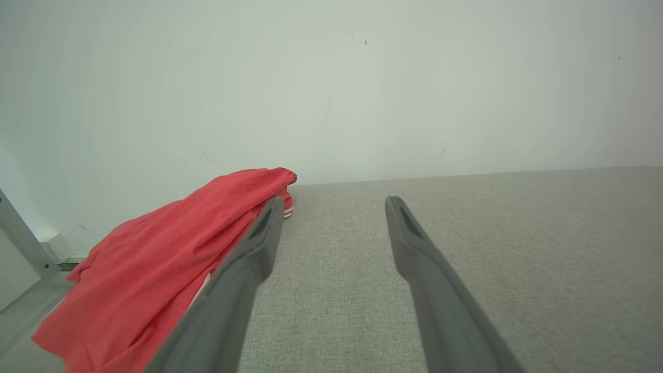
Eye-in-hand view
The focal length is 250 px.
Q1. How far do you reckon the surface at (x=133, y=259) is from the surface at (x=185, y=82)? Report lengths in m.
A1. 0.502 meters

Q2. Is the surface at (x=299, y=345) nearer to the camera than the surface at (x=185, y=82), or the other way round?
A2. The surface at (x=299, y=345)

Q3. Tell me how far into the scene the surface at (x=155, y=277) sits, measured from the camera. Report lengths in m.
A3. 0.217 meters

